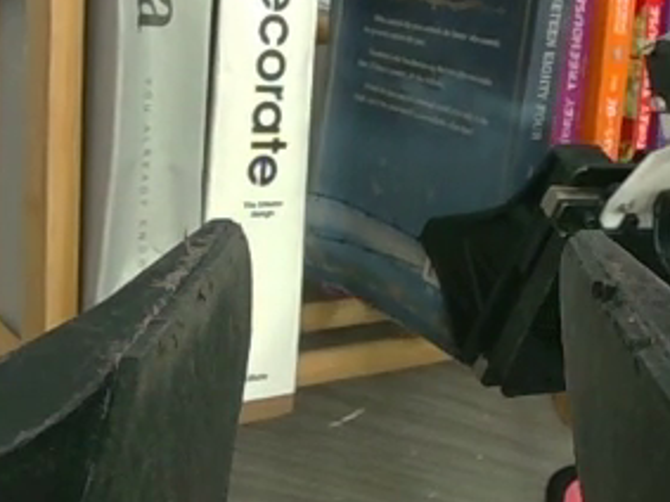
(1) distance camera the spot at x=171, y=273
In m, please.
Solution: 0.127 m
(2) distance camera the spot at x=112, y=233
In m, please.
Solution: 0.346 m
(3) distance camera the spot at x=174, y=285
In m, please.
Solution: 0.120 m
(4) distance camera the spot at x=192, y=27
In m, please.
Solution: 0.342 m
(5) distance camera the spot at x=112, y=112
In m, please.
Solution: 0.338 m
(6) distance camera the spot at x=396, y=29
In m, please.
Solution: 0.429 m
